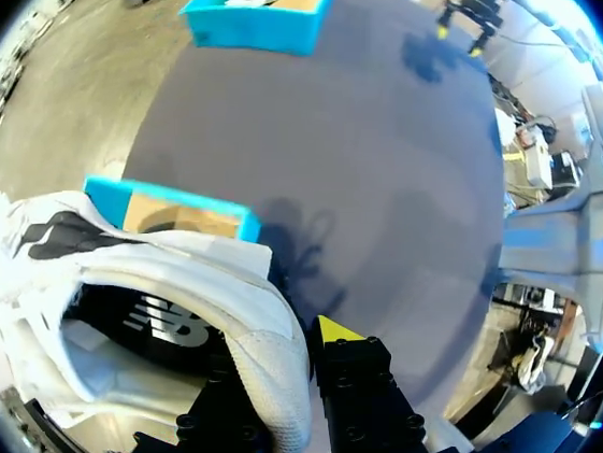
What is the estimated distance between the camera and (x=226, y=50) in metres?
0.415

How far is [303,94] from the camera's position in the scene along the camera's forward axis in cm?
42.5

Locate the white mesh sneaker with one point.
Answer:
(206, 289)

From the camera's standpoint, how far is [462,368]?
431mm

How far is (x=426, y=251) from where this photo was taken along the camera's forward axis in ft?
1.418

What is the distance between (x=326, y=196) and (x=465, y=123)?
483 mm

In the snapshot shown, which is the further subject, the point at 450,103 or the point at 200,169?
the point at 450,103

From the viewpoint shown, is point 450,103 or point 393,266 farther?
point 450,103

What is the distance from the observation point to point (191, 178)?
395 mm

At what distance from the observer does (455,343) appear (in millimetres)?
431

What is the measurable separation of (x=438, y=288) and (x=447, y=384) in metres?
0.326

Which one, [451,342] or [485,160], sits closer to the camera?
[451,342]

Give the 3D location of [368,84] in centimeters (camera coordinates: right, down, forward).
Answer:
(15.6, -33.3, 44.2)

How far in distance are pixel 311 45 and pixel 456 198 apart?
19.25 inches

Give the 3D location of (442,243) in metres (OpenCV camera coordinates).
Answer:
(0.314, 0.037, 0.437)

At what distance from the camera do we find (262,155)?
1.345ft

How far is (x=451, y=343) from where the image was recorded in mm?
430

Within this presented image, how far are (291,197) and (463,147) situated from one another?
47.3 cm
